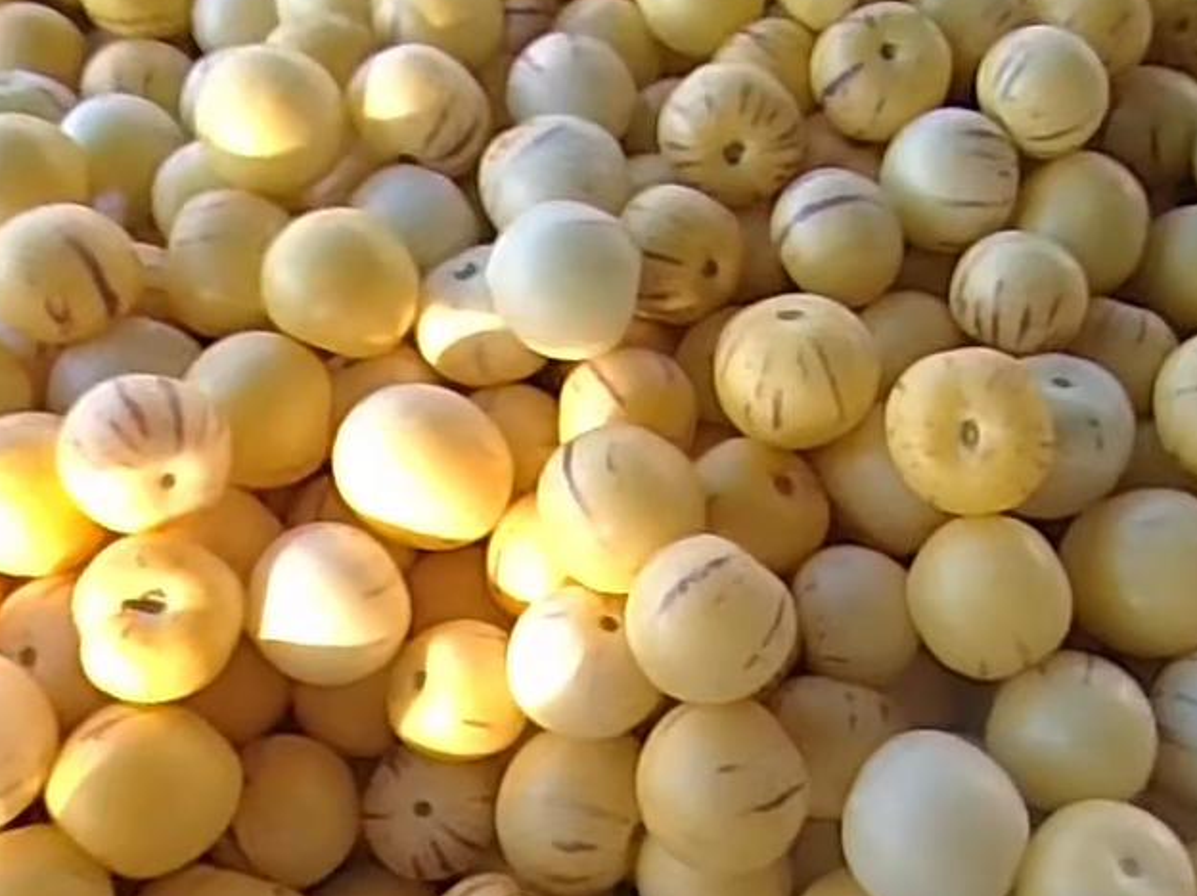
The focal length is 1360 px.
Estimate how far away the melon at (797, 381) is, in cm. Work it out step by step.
Endpoints: (713, 372), (880, 372)
True size ≈ 6.1 cm
Size in the image = 880 − 713 = 167 px
Distance = focal length × true size / size in the image = 1360 × 6.1 / 167 = 49.7 cm
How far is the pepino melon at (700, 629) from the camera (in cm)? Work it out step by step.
Endpoints: (624, 620), (797, 620)
True size ≈ 5.6 cm
Size in the image = 797 − 624 = 173 px
Distance = focal length × true size / size in the image = 1360 × 5.6 / 173 = 44.0 cm
